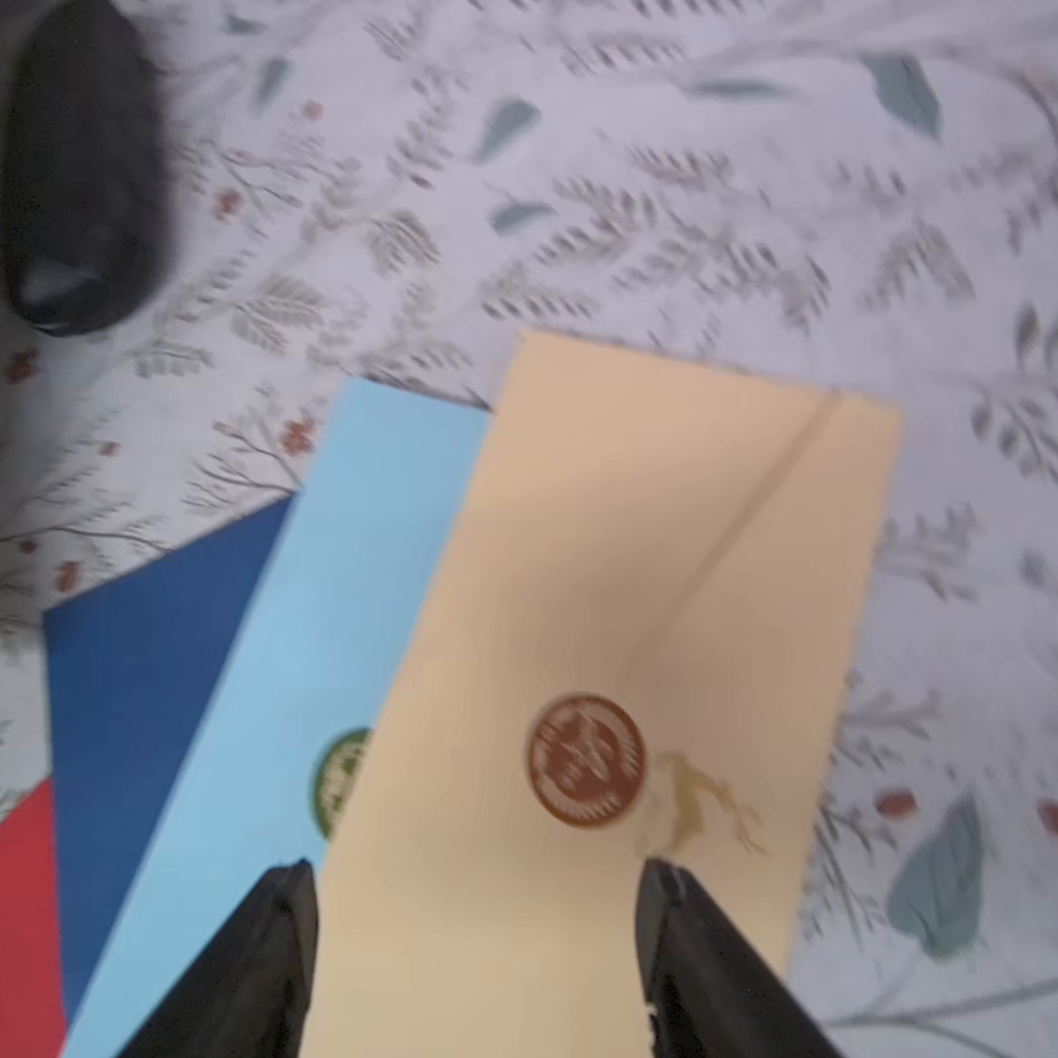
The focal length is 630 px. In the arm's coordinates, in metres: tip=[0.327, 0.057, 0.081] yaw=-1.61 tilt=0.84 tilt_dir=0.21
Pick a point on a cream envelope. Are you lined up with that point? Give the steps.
Cream envelope: pixel (633, 583)
Spot straight below the gripper: (554, 862)
Offset right in the image ≈ 0.024 m
Offset up in the image ≈ 0.067 m
Image right, in the arm's axes = (cos(yaw), sin(yaw)) = (cos(-1.61), sin(-1.61)) = (-0.039, -0.999)
Image up, in the arm's axes = (-sin(yaw), cos(yaw)) = (0.999, -0.039)
Move = offset right · image right + offset up · image up = 0.024 · (-0.039, -0.999) + 0.067 · (0.999, -0.039) = (0.066, -0.027) m
New position = tip + move = (0.327, 0.057) + (0.066, -0.027) = (0.393, 0.030) m
Length of the move = √(0.066² + (-0.027)²) = 0.071 m
Lined up (within 0.02 m)? 0.071 ≥ 0.02, so no
